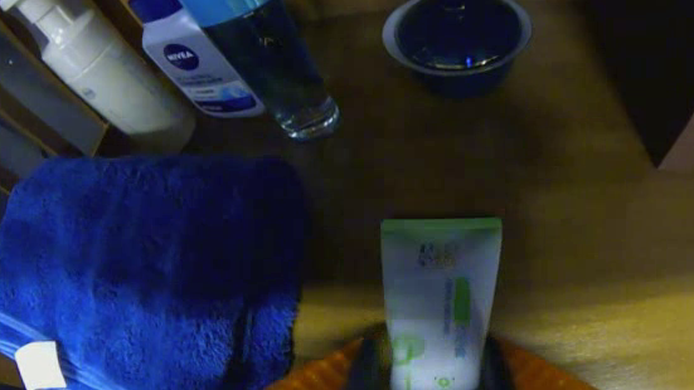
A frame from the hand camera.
In terms of distance to the camera, between the satin-sheened wooden countertop at (688, 296) and the spot at (364, 48) the larger belongs to the spot at (364, 48).
The nearer to the camera, of the dark lidded bowl at (459, 38) and the spot at (190, 376), is the spot at (190, 376).
Seen from the camera, the fluffy terry-cloth towel at (149, 287) lies at a depth of 15.1 centimetres.
Depth-wise, the spot at (354, 19) exceeds the spot at (122, 243) by 12.9 centimetres.
In camera coordinates, the spot at (347, 135) has a depth of 23.7 centimetres.
The depth of the spot at (586, 195) is 17.3 centimetres.
The vector from the dark lidded bowl at (459, 38) to the satin-sheened wooden countertop at (688, 296) has a length of 17.7 centimetres.
